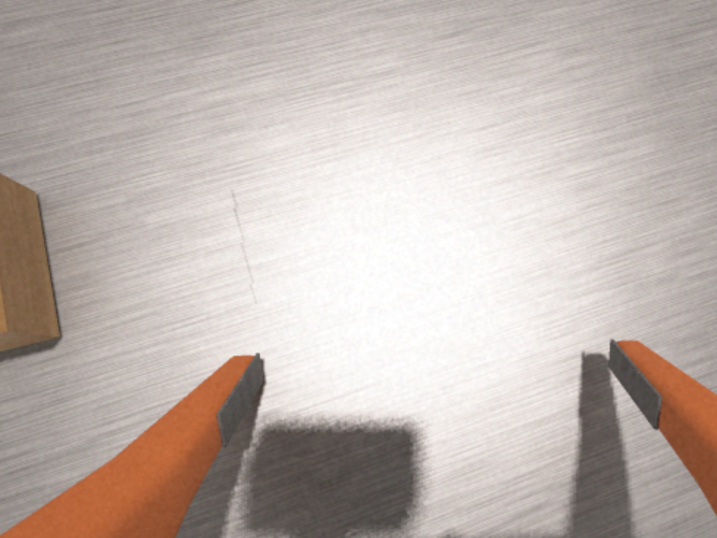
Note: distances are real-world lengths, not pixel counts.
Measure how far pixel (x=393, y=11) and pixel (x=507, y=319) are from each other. 104 millimeters
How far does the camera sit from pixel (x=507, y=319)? 146 millimeters
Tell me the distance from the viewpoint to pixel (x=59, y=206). 156 millimeters
